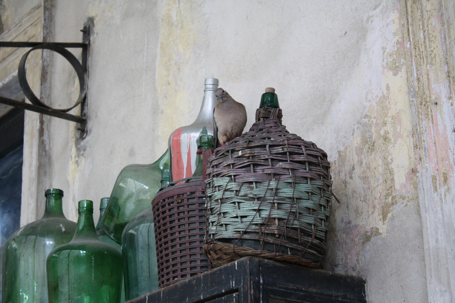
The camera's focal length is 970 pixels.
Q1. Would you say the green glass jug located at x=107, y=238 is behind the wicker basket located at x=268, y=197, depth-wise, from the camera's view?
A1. Yes

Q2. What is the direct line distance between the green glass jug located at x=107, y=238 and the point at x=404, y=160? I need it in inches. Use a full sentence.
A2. From the green glass jug located at x=107, y=238 to the point at x=404, y=160 it is 42.4 inches.

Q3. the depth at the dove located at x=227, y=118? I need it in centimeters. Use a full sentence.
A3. The z-distance from the camera to the dove located at x=227, y=118 is 263.8 centimeters.

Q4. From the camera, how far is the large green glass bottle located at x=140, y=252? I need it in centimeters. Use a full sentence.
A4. Along the camera's viewing axis, the large green glass bottle located at x=140, y=252 is 278.1 centimeters out.

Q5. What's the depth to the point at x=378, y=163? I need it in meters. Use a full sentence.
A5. The point at x=378, y=163 lies at roughly 2.586 meters from the camera.

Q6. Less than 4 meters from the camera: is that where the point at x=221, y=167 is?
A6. Yes

